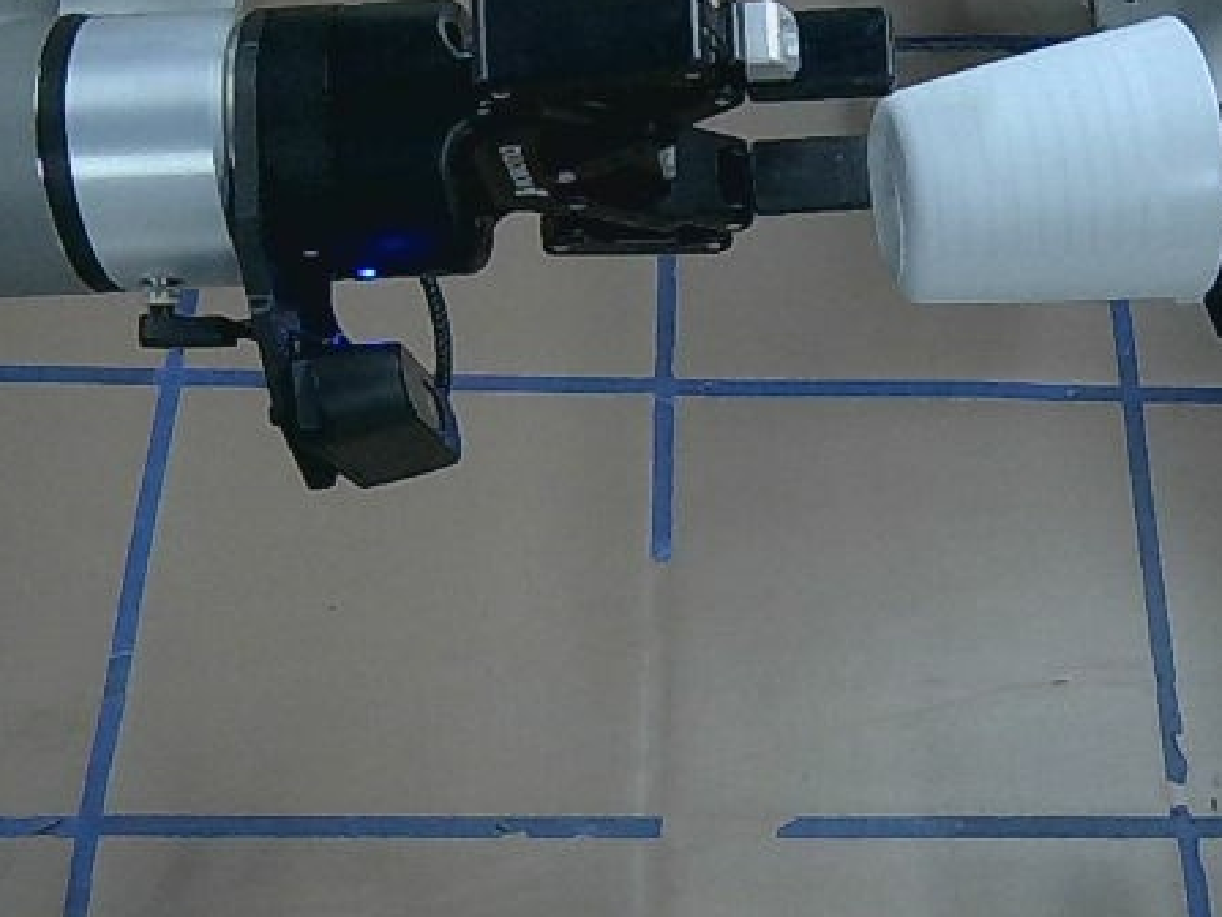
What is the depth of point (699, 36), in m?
0.463
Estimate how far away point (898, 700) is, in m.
0.889
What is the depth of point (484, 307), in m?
0.991
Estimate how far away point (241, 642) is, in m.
0.894
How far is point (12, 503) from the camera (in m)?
0.918
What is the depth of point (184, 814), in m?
0.845
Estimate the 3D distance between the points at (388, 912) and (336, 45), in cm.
44.4
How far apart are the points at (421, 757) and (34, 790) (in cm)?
17.0
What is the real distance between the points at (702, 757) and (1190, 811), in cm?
22.5
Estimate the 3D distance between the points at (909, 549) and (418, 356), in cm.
27.3
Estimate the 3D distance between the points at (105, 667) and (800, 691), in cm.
32.3
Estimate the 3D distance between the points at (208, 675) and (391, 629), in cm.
8.5
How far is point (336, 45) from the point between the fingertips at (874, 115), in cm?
14.7
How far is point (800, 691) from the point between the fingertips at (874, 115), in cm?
40.6
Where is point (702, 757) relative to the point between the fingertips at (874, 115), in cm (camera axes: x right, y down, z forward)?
-6.7, 21.8, 33.8
